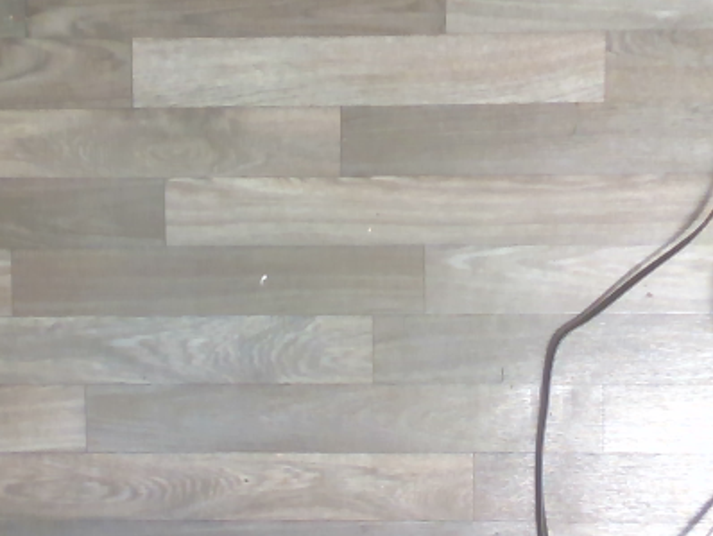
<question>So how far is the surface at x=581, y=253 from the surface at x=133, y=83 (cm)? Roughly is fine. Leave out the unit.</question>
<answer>46</answer>
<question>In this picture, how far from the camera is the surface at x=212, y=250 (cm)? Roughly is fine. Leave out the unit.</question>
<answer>104</answer>
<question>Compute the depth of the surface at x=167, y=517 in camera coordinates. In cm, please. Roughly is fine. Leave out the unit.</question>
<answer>105</answer>
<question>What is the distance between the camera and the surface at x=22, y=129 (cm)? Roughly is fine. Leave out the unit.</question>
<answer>104</answer>
